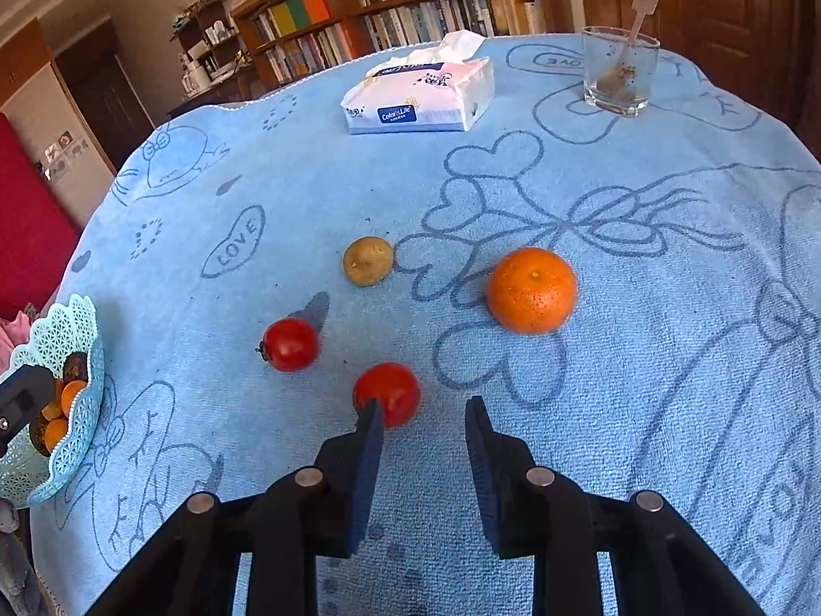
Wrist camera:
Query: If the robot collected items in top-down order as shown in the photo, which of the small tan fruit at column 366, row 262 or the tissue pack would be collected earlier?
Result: the tissue pack
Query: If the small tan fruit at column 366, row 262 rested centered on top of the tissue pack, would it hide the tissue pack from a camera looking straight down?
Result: no
